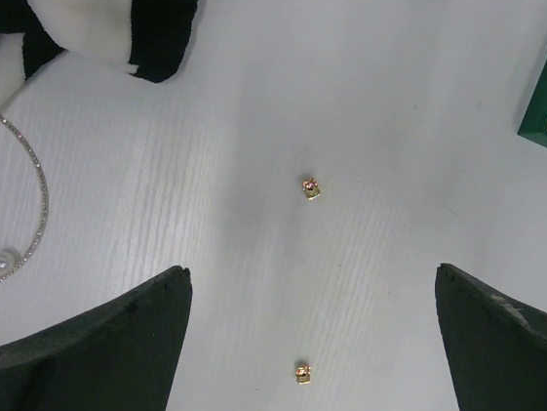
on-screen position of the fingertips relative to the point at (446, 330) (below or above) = above
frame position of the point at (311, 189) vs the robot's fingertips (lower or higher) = higher
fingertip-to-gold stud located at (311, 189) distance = 12 cm
